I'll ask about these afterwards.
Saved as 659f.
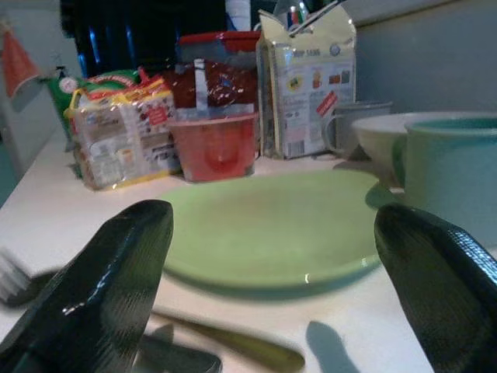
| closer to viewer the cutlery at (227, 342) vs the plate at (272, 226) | cutlery |
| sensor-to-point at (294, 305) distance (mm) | 177 |
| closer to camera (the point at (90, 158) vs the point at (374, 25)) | point at (90, 158) |
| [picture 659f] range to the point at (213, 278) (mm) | 190 |
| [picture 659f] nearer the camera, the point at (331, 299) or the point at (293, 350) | point at (293, 350) |
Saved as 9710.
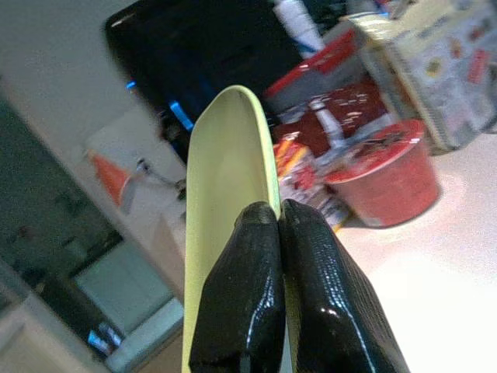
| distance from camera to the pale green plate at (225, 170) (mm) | 204 |
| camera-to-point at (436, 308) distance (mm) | 253 |
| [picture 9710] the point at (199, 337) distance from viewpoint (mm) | 59 |
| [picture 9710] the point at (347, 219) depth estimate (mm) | 451 |
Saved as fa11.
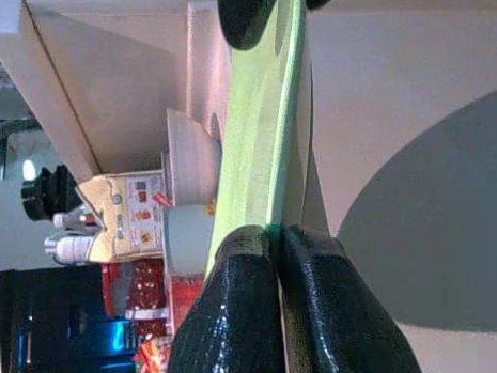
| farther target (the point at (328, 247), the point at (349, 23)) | point at (349, 23) |
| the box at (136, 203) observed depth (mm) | 760 |
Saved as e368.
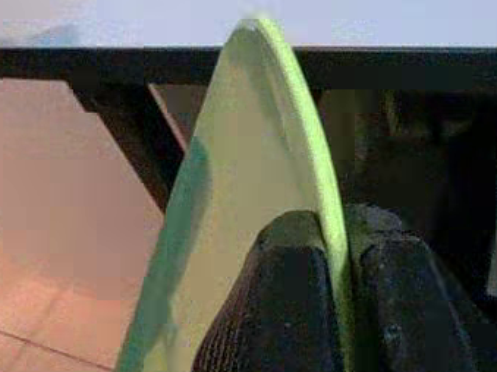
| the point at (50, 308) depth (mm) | 1145 |
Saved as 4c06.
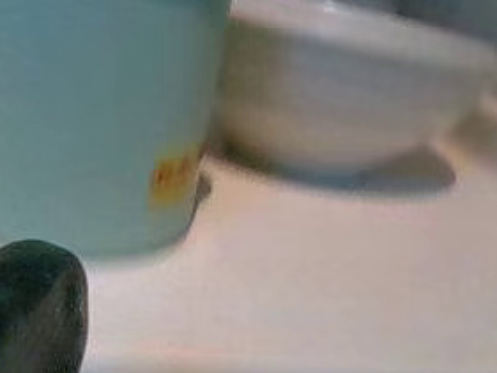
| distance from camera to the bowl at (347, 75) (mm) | 261 |
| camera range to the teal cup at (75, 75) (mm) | 181 |
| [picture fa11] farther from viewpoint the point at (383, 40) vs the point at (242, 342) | point at (383, 40) |
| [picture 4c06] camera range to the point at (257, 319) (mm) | 189 |
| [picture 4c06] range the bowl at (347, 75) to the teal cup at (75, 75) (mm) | 113 |
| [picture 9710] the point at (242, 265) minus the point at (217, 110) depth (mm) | -140 |
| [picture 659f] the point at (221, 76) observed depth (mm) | 500 |
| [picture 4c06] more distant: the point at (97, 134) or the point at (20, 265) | point at (97, 134) |
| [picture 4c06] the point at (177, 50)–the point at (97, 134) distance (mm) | 30 |
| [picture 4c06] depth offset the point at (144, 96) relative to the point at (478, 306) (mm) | -36 |
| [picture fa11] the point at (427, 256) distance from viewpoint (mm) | 422 |
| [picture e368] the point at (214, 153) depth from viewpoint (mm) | 199 |
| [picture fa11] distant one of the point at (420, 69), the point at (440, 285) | point at (420, 69) |
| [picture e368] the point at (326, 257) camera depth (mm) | 77 |
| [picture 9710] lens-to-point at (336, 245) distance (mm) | 72 |
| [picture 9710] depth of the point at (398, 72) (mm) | 419 |
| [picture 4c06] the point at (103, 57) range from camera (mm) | 180 |
